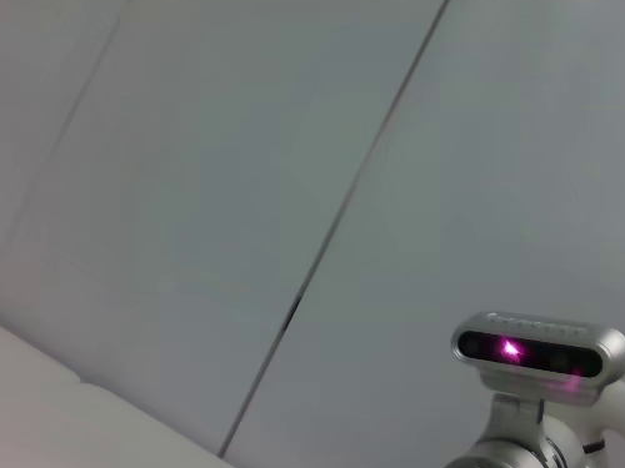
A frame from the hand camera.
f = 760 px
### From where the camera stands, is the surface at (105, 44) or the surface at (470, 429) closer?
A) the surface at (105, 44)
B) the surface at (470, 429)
B

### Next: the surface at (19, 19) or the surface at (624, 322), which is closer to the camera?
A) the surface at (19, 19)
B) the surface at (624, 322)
B

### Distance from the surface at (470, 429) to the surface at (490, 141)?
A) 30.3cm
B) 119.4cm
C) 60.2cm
A

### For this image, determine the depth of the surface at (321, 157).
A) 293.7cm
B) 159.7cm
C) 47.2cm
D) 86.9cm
D

